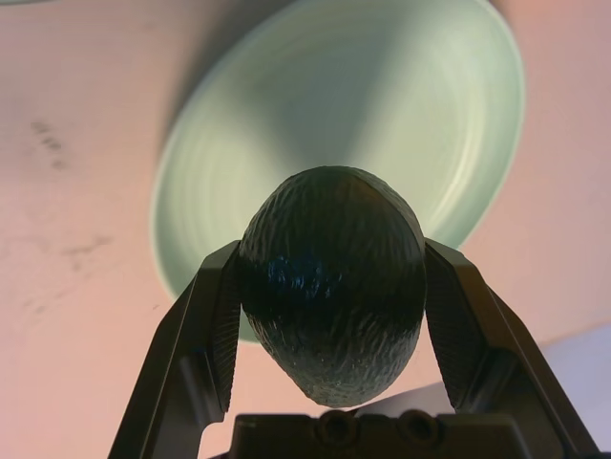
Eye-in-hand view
open gripper how much for the dark green avocado at (x=331, y=279), in cm? Round it. Say it as you would aloud.
Answer:
Six centimetres
Compute the depth of the green plate at (x=399, y=90) in camera coordinates. Answer in cm. Round it. Say it as you would aloud.
Answer:
Seventeen centimetres
Tell me the distance from the viewpoint to the dark green avocado at (x=331, y=279). Answer in cm. Round it. Say it as you would aloud.
Answer:
Nine centimetres
